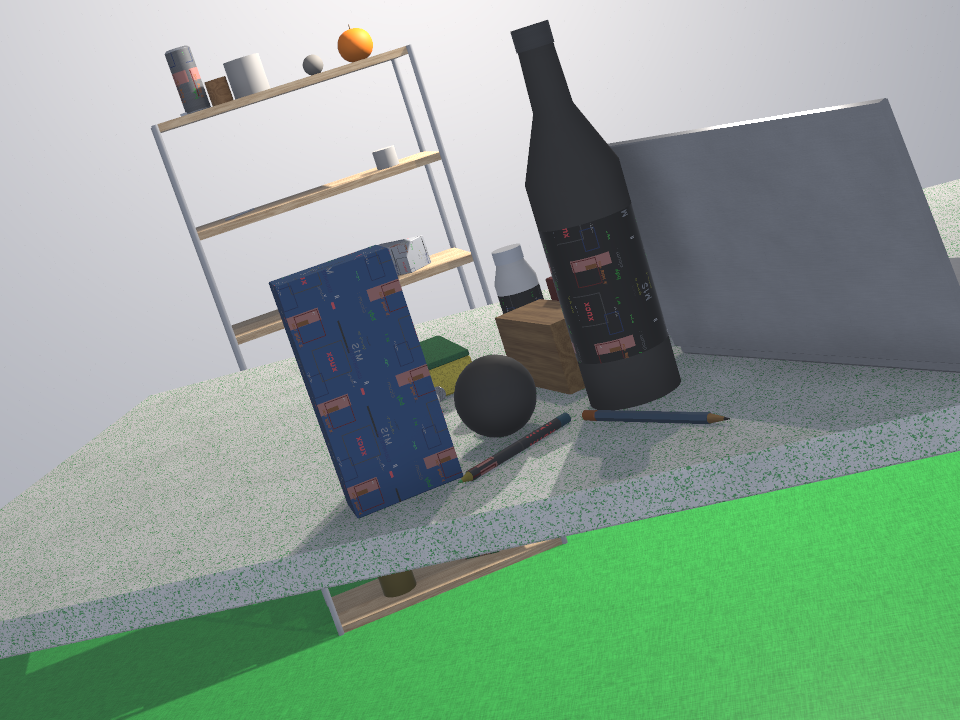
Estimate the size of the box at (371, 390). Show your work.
Physical size: about 18.6 cm
Endpoints: (327, 262), (409, 497)
Size in pixels = sqrt((409 - 327)^2 + (497 - 262)^2) = 249 px
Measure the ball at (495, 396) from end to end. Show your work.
Physical size: about 6.5 cm
Endpoints: (454, 396), (536, 396)
Size in pixels = 536 - 454 = 82 px
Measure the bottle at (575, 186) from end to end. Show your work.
Physical size: about 30.1 cm
Endpoints: (530, 25), (638, 405)
Size in pixels = sqrt((638 - 530)^2 + (405 - 25)^2) = 395 px
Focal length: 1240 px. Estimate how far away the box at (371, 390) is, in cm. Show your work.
Distance = focal length * physical size / size in pixels = 1240 * 18.6 / 249 = 92.6 cm
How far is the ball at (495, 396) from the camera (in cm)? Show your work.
Distance = focal length * physical size / size in pixels = 1240 * 6.5 / 82 = 98.3 cm
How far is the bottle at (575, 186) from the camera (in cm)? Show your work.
Distance = focal length * physical size / size in pixels = 1240 * 30.1 / 395 = 94.5 cm
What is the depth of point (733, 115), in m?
4.66
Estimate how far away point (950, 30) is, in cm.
483.6
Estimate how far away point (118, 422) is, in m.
1.53
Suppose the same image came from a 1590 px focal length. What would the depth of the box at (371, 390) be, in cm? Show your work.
Distance = focal length * physical size / size in pixels = 1590 * 18.6 / 249 = 118.8 cm
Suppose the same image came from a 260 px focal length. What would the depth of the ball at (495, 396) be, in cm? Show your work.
Distance = focal length * physical size / size in pixels = 260 * 6.5 / 82 = 20.6 cm
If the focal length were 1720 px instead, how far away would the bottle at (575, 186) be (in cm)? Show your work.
Distance = focal length * physical size / size in pixels = 1720 * 30.1 / 395 = 131.1 cm
